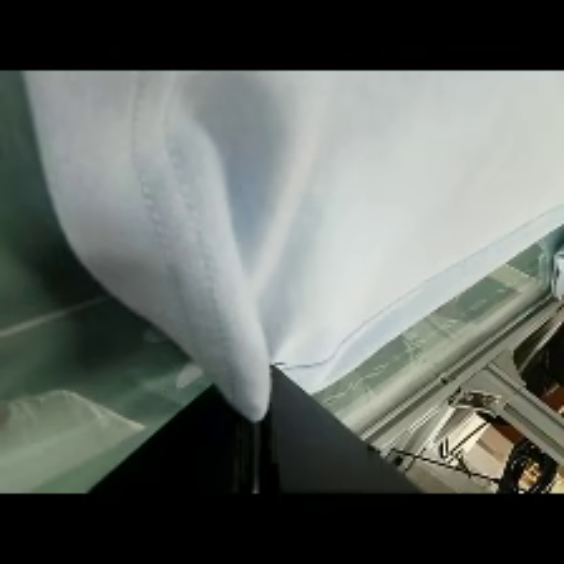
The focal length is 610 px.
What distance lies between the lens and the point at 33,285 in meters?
0.101

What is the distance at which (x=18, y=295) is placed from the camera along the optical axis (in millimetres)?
100

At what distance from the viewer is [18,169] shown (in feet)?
0.283

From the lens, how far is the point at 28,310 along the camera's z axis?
0.103m

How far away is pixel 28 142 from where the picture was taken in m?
0.085

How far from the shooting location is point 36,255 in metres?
0.097

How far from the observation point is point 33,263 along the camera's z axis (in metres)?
0.098

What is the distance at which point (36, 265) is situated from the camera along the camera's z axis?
3.87 inches
